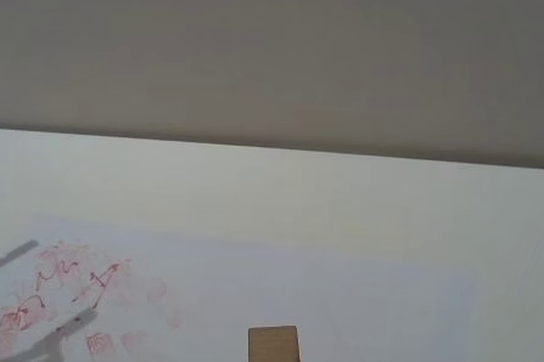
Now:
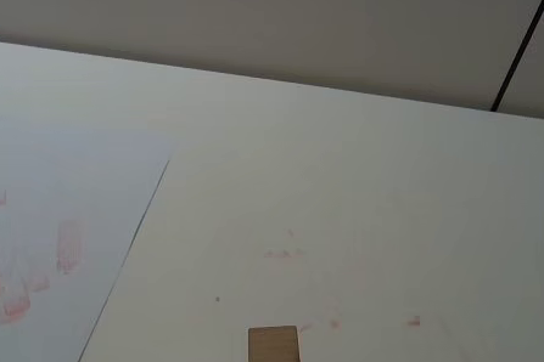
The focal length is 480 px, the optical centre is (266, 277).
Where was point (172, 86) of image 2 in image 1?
[441, 195]
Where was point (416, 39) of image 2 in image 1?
out of view
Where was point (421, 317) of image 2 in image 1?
out of view
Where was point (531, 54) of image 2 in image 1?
out of view
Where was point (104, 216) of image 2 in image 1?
out of view
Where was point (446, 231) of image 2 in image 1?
out of view
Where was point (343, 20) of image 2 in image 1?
out of view
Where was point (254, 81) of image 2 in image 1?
out of view
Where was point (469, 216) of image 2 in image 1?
out of view
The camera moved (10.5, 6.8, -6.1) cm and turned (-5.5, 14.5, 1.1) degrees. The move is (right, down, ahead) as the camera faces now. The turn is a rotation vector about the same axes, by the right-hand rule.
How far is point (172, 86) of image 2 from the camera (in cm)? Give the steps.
Same point in image 1: (441, 195)
Lens distortion: small
Corrected for the turn = (441, 195) rotated by (5.5, -14.5, -1.1) degrees = (313, 150)
Parallax in x = 313 - 172 = 141 px
Pixels from centre = 313 - 266 = 47 px
Depth = (focal length × move right - pixels from centre × move ahead) / parallax = (480 × 10.5 - 47 × (-6.1)) / 141 = (5040 - (-286.7)) / 141 = 5326.7 / 141 = 37.8 cm
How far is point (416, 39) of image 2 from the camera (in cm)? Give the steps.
Same point in image 1: out of view, so can't triangulate
Depth ≈ 38.2 cm
